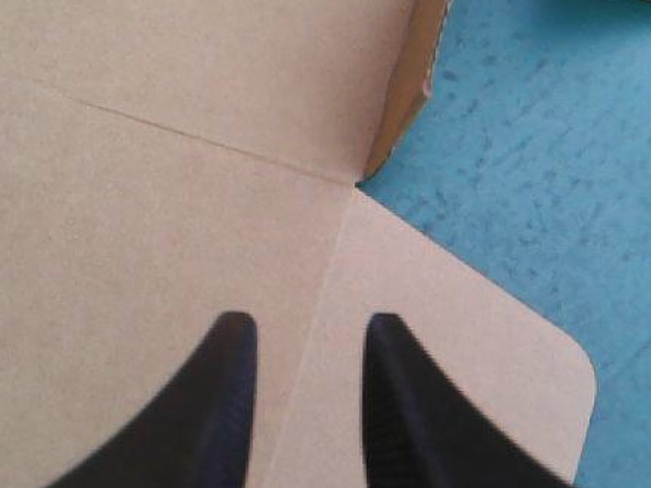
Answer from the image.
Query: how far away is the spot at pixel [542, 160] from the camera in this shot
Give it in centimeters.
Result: 27.2
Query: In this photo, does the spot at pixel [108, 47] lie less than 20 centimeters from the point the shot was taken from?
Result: no
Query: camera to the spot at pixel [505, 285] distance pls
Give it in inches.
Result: 10.6
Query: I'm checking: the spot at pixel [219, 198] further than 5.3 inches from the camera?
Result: yes
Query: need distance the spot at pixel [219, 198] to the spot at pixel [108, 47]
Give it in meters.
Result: 0.075
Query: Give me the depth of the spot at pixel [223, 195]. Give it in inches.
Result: 10.8
